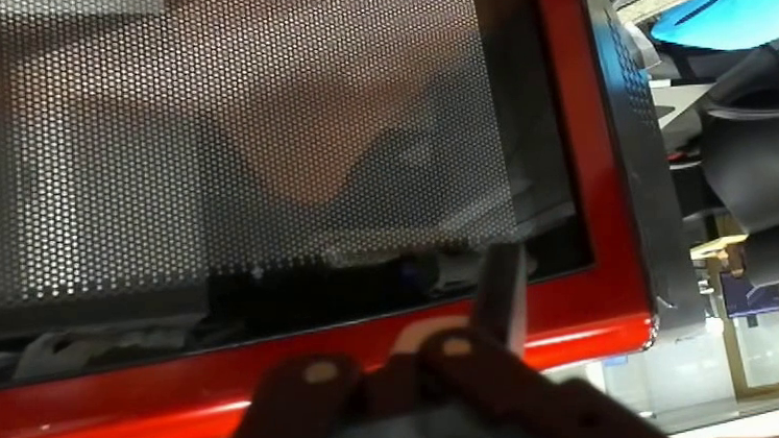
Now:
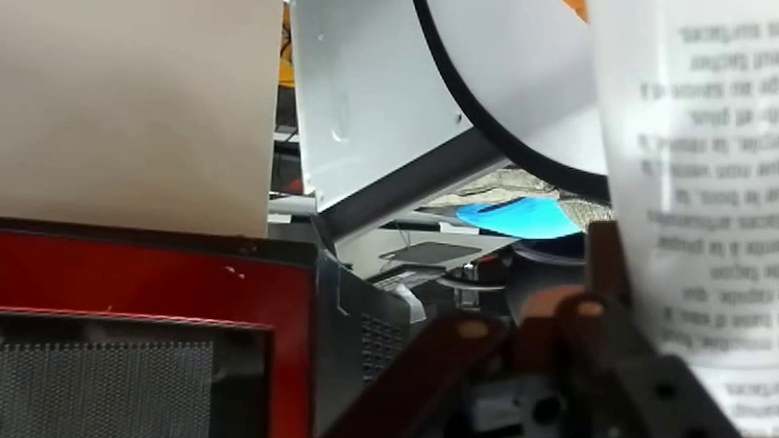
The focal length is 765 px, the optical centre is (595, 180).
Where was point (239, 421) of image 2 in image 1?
[511, 35]
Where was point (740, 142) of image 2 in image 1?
out of view
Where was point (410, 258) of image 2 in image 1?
hidden
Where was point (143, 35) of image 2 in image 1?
out of view
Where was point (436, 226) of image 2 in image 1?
hidden
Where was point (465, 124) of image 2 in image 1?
out of view
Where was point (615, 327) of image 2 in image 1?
on the gripper
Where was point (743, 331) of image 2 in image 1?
out of view
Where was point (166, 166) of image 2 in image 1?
out of view
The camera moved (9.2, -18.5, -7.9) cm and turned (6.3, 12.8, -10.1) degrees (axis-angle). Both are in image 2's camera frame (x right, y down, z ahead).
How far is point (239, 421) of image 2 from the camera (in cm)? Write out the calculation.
Same point in image 1: (511, 35)
Lens distortion: small
Corrected for the turn = (511, 35) rotated by (-6.3, -12.8, 10.1) degrees = (355, 88)
Disparity in y = 88 - 421 = -333 px
Pixels from centre = 88 - 180 = -92 px
Depth = (focal length * move down - pixels from centre * move ahead) / disparity = (765 * (-18.5) - (-92) * (-7.9)) / (-333) = (-14152.5 - 726.8) / (-333) = -14879.3 / (-333) = 44.7 cm
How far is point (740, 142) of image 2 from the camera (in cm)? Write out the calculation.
Same point in image 1: out of view, so can't triangulate
Depth ~ 11.9 cm
